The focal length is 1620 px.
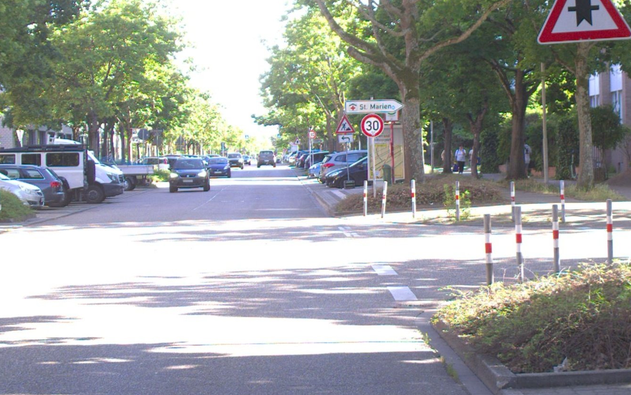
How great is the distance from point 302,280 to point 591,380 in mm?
8997

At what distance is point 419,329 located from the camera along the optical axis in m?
14.5

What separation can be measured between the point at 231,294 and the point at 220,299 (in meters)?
0.57

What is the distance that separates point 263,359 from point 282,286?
6373mm

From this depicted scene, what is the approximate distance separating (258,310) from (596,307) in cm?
540

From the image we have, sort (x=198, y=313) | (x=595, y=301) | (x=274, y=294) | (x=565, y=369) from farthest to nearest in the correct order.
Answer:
(x=274, y=294)
(x=198, y=313)
(x=595, y=301)
(x=565, y=369)

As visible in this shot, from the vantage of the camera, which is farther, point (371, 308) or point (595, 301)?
point (371, 308)

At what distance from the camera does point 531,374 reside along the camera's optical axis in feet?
35.7

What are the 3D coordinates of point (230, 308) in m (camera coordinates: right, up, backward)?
(-0.86, -1.12, -16.41)

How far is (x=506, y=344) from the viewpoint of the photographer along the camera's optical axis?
37.6 feet

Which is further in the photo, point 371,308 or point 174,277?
point 174,277

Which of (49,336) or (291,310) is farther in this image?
(291,310)

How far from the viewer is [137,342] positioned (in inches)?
532

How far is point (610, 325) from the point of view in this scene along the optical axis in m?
11.1

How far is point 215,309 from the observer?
16.4m

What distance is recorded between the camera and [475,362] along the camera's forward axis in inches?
482

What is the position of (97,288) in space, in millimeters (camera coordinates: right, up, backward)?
(-2503, -1032, -18701)

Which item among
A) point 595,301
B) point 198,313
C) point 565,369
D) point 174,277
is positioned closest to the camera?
point 565,369

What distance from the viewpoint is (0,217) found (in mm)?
34560

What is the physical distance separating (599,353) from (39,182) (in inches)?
1506

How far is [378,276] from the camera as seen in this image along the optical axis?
19922mm

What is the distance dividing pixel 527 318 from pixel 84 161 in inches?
1682

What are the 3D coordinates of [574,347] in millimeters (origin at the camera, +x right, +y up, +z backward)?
(1781, -1023, -11128)
